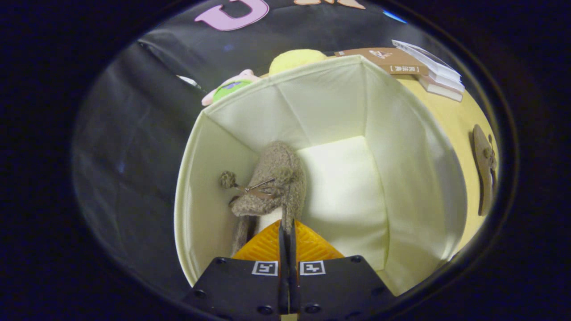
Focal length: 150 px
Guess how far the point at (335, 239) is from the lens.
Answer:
18.1 cm
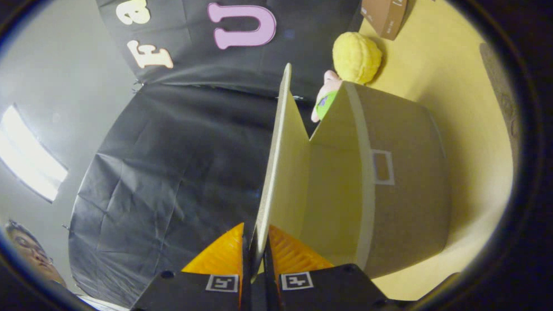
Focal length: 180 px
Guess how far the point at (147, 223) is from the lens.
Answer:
67.4 cm
